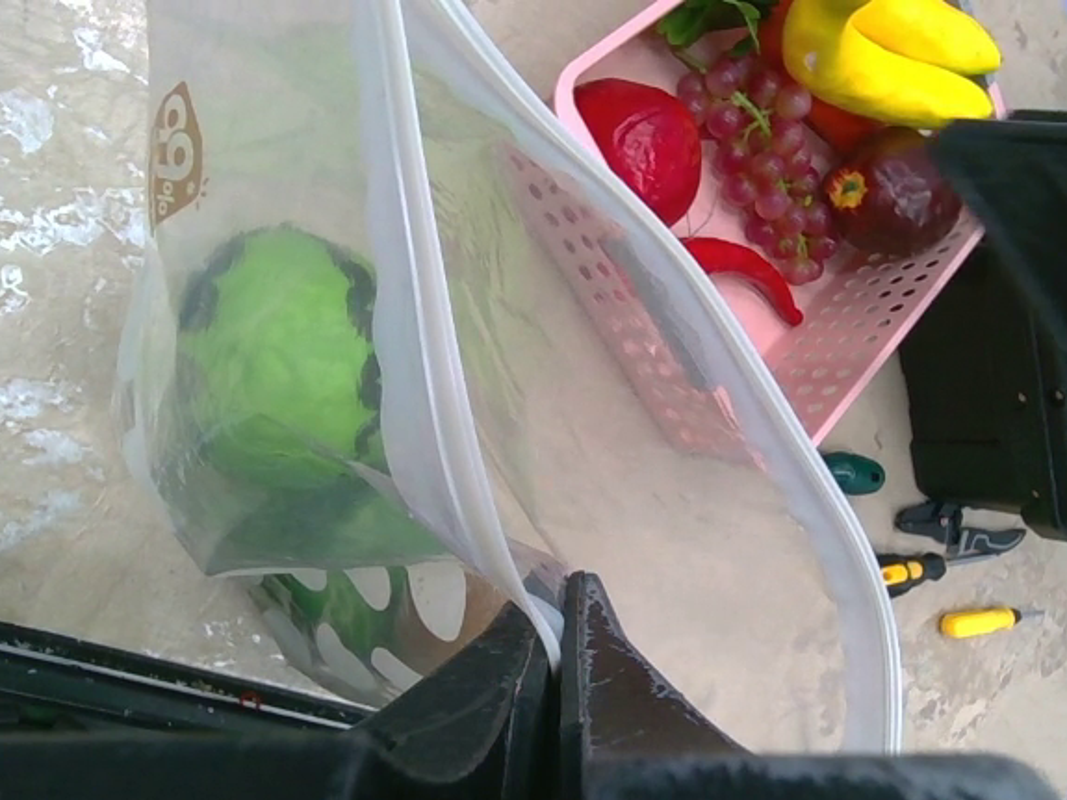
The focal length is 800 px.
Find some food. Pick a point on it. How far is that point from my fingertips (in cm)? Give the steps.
Where the fingertips would meet: at (568, 581), depth ≈ 14.8 cm
Food: at (639, 119), depth ≈ 34.5 cm
Forward = object depth - fingertip depth = 34.5 - 14.8 = 19.7 cm
Right of the fingertips ≈ 2.1 cm
Down from the fingertips ≈ -16.7 cm
Distance = sqrt(forward^2 + right^2 + down^2) = sqrt(19.7^2 + 2.1^2 + (-16.7)^2) = 25.9 cm
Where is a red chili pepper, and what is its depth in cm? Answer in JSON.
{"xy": [720, 255], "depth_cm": 44.3}
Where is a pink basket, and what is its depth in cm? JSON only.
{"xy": [867, 301], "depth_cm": 49.0}
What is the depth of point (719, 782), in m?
0.032
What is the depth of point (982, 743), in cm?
66.9
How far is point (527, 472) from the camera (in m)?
0.403
